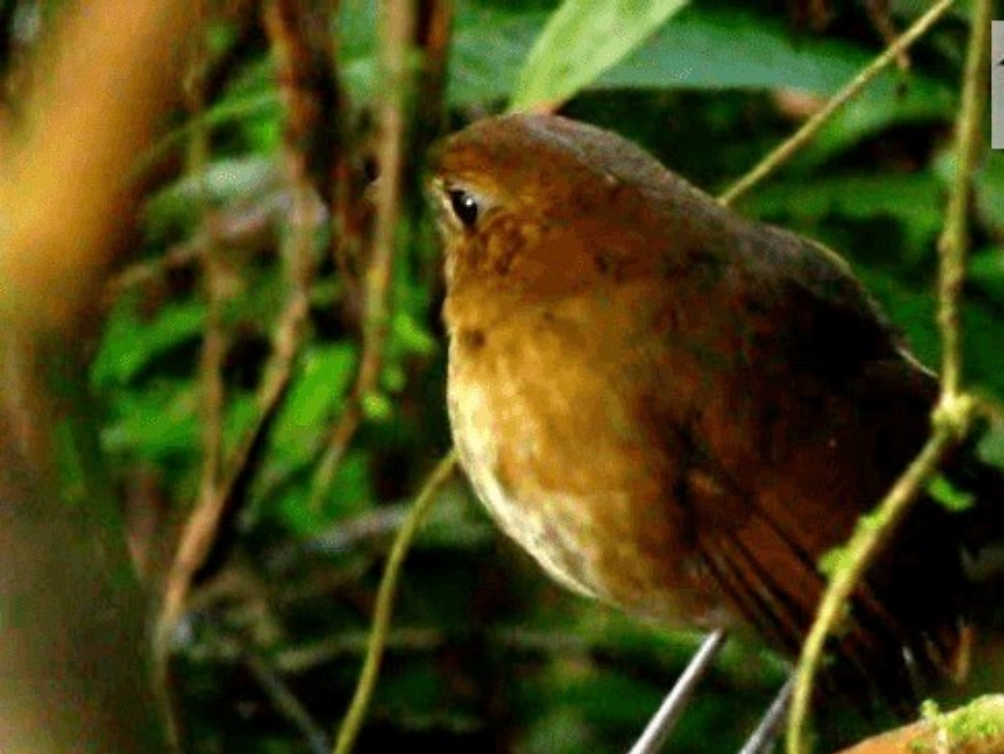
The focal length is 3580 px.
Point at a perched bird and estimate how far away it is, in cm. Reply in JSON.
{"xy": [682, 420], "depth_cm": 72.8}
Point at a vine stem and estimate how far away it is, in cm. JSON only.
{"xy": [364, 686], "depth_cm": 79.0}
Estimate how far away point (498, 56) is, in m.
0.889
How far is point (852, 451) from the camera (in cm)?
72.7
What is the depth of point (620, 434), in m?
0.731
